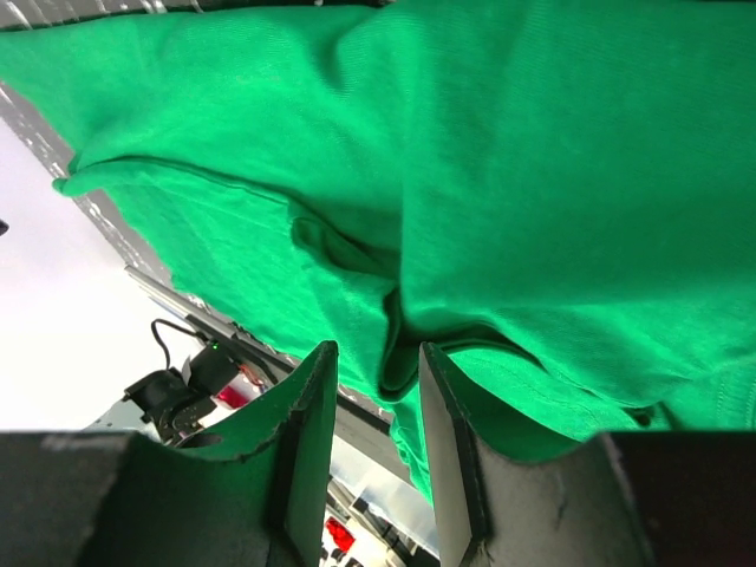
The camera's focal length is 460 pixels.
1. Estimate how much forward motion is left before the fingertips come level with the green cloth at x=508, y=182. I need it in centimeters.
2.5 cm
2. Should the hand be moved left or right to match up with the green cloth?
right
